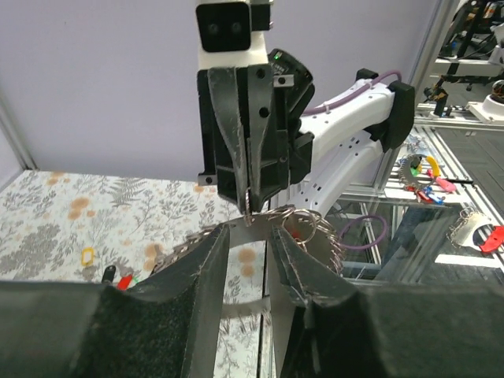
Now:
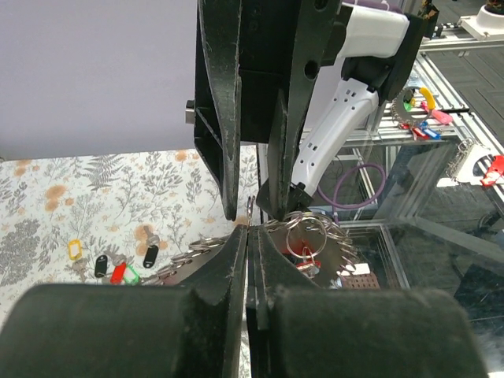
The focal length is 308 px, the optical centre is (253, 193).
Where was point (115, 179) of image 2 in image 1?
[136, 200]
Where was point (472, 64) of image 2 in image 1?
[483, 147]
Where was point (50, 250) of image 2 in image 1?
[64, 254]
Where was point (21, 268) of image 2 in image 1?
[35, 267]
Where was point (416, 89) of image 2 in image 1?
[423, 157]
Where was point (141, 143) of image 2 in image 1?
[166, 171]
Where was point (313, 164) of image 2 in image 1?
[316, 203]
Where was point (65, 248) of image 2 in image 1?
[79, 254]
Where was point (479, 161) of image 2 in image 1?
[480, 228]
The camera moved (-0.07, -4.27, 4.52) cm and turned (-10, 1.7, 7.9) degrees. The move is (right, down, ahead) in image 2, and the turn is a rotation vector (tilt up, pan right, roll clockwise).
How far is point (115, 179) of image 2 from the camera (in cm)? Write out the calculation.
Same point in image 1: (136, 200)
Lens distortion: small
Corrected for the turn = (136, 200) rotated by (10, -1.7, -7.9) degrees = (123, 163)
Disparity in y = 163 - 179 = -16 px
Pixels from centre = 163 - 193 = -30 px
Depth = (focal length * move down - pixels from centre * move ahead) / disparity = (308 * (-4.27) - (-30) * 4.52) / (-16) = (-1315.16 - (-135.6)) / (-16) = -1179.56 / (-16) = 73.7 cm
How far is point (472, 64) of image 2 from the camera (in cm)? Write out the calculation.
Same point in image 1: (483, 147)
Lens distortion: small
Corrected for the turn = (483, 147) rotated by (10, -1.7, -7.9) degrees = (468, 60)
Disparity in x = 468 - 472 = -4 px, too small to triangulate
Depth by eye ~ 269.9 cm
